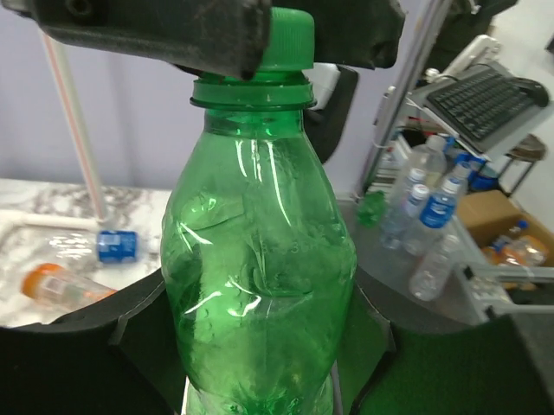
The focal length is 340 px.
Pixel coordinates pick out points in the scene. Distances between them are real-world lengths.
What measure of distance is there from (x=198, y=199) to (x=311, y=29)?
0.048 m

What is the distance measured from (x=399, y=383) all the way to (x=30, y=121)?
94.5 centimetres

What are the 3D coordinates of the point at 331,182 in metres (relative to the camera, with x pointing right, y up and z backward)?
(0.145, 0.081, -0.949)

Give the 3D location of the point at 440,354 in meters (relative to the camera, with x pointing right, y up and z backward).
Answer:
(0.023, -0.020, -0.048)

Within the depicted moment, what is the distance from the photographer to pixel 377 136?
2.733 feet

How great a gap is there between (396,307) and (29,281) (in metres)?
0.679

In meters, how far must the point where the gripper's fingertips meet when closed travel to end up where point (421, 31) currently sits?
0.681

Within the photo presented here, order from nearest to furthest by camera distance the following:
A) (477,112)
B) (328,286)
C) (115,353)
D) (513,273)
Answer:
(115,353), (328,286), (477,112), (513,273)

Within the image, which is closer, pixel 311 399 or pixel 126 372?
pixel 126 372

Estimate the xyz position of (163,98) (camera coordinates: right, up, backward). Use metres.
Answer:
(-0.260, 0.251, -0.752)

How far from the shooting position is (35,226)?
28.13 inches

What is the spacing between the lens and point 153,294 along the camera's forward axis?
0.302 feet

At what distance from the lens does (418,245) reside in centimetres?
82.0

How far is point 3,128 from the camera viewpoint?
0.768m

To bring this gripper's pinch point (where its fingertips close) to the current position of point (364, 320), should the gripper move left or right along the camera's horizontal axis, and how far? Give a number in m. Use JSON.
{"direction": "right", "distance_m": 0.027}

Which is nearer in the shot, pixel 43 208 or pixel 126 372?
pixel 126 372

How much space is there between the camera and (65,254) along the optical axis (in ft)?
2.252

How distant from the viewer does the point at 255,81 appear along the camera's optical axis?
7.6 cm

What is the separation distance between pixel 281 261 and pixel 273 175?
0.021m

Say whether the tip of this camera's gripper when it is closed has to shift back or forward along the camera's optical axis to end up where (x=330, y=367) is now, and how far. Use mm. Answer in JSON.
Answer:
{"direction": "back", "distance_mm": 44}

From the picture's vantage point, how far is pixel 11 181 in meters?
0.806

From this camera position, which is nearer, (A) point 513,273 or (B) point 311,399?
(B) point 311,399

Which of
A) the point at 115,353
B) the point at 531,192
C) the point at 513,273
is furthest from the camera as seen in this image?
the point at 531,192

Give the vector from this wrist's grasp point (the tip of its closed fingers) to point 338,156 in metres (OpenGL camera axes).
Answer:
(0.159, 0.163, -0.741)

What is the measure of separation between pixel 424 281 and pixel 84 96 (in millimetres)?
841

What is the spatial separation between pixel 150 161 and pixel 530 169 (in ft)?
6.714

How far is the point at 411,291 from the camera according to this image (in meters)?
0.749
